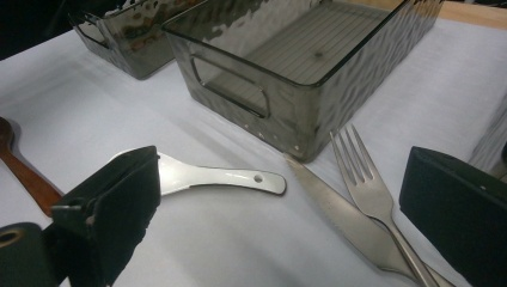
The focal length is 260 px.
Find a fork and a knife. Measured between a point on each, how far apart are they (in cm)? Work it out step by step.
Fork: pixel (368, 190), depth ≈ 17.3 cm
Knife: pixel (365, 234), depth ≈ 15.8 cm
Gap across the image ≈ 2.6 cm
Depth gap = 17.3 − 15.8 = 1.5 cm
Distance = √(gap across the image² + depth gap²) = √(2.6² + 1.5²) = 3.0 cm
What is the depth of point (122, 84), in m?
0.305
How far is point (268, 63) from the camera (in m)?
0.289
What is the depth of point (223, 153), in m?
0.219
